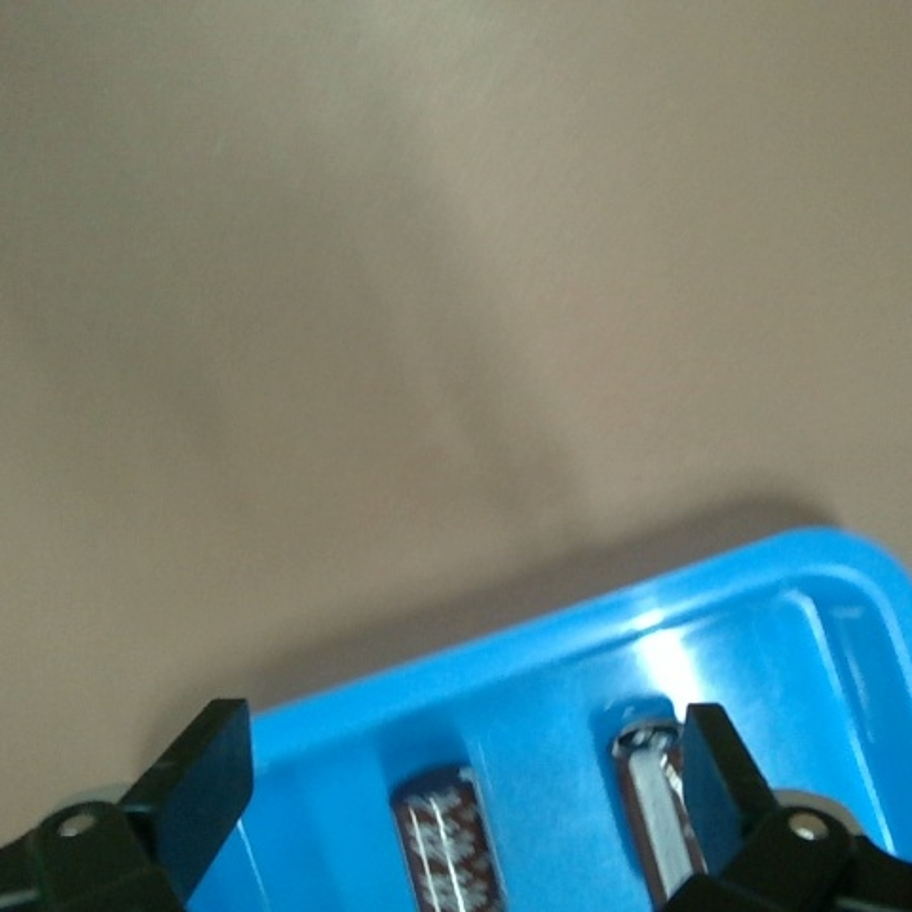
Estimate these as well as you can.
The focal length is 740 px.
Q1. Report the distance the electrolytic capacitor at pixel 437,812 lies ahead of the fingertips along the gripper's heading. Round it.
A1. 3 in

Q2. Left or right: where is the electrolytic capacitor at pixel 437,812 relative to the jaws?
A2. Left

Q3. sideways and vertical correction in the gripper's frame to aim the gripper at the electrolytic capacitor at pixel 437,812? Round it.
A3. 1 in to the left, 2 in down

